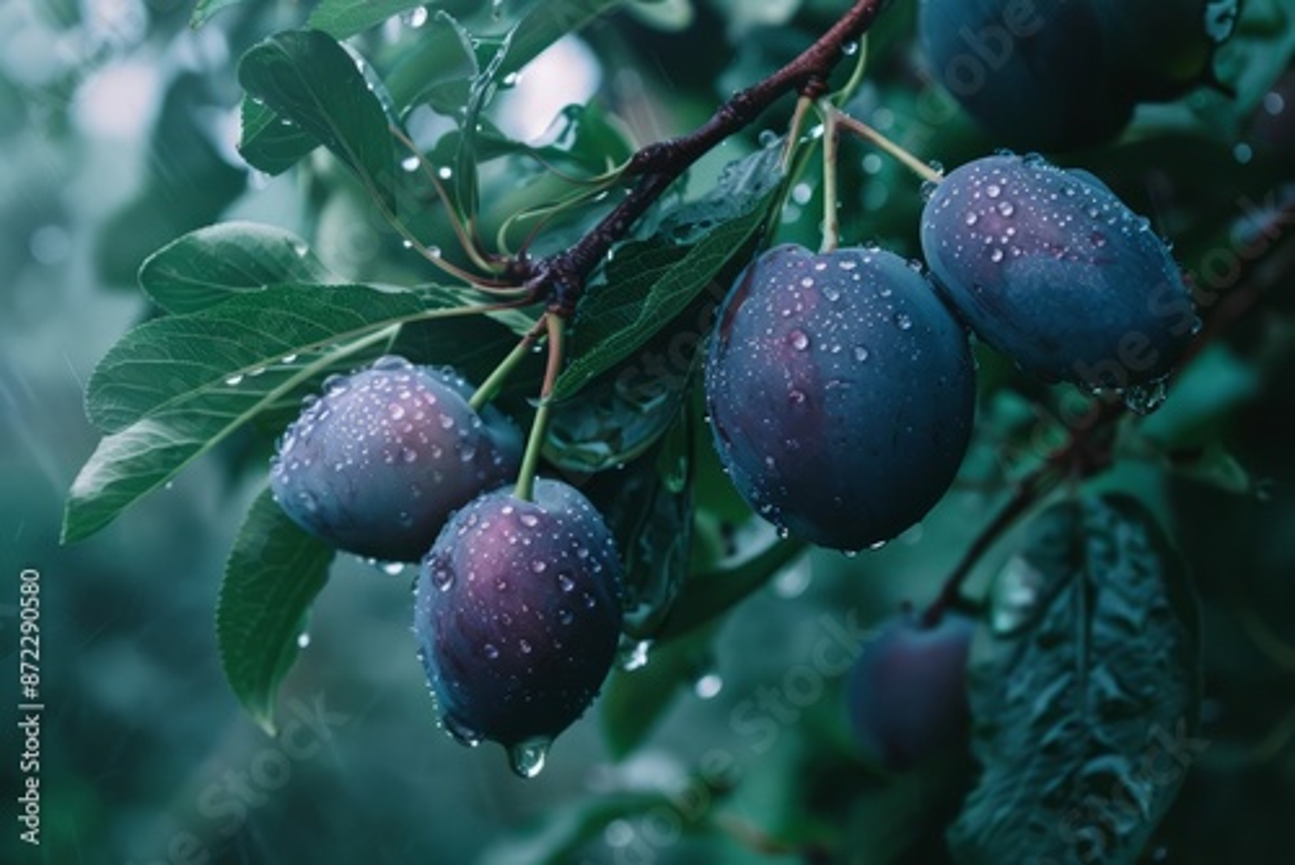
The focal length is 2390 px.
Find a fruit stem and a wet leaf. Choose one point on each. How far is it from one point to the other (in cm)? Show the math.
Fruit stem: pixel (542, 407), depth ~ 39.6 cm
Wet leaf: pixel (268, 604), depth ~ 44.4 cm
Offset across the image ~ 6.4 cm
Depth offset = 44.4 - 39.6 = 4.8 cm
Straight-line distance = sqrt(offset across the image**2 + depth offset**2) = sqrt(6.4**2 + 4.8**2) = 8.0 cm
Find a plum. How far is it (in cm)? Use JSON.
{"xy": [840, 392], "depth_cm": 36.1}
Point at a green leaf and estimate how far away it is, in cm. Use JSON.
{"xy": [218, 379], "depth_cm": 41.0}
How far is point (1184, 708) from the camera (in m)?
0.488
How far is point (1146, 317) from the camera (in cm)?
36.5
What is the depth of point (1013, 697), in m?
0.498
